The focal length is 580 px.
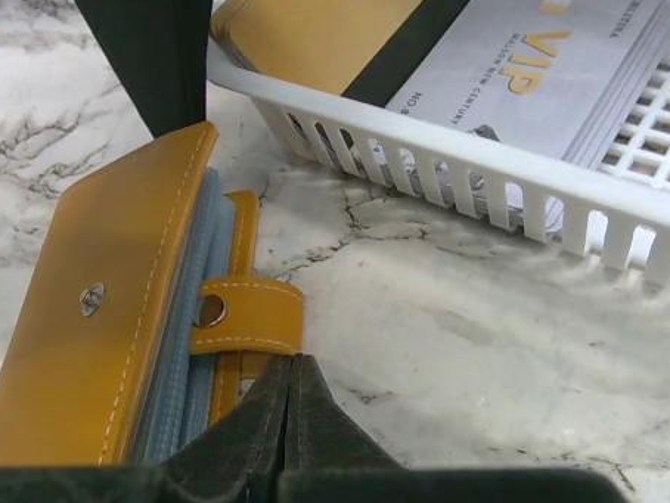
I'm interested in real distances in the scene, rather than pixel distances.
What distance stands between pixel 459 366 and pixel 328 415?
0.175ft

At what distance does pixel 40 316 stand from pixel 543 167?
0.129 meters

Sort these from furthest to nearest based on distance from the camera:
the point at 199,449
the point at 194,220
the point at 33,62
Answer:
the point at 33,62 → the point at 194,220 → the point at 199,449

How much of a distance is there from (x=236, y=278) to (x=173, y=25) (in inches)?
2.51

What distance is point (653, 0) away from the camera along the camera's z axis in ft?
0.561

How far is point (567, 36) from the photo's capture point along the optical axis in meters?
0.173

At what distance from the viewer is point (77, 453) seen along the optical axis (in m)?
0.112

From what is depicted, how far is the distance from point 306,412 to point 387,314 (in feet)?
0.193

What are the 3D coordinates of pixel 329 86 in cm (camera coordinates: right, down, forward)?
(-0.2, -4.9, 17.5)

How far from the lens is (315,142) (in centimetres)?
17.5

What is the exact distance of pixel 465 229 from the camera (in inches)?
6.45

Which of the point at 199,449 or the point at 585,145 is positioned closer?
the point at 199,449

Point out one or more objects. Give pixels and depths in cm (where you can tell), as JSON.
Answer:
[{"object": "silvery VIP card", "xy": [536, 42], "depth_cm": 17.5}, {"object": "white mesh basket", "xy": [462, 182]}, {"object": "gold card", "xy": [329, 5], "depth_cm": 17.5}]

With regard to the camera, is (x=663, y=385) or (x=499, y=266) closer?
(x=663, y=385)

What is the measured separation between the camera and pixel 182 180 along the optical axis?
143 mm

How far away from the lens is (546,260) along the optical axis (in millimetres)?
152

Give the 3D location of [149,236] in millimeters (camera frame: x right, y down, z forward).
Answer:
(-44, -3, 137)

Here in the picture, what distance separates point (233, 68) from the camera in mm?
162
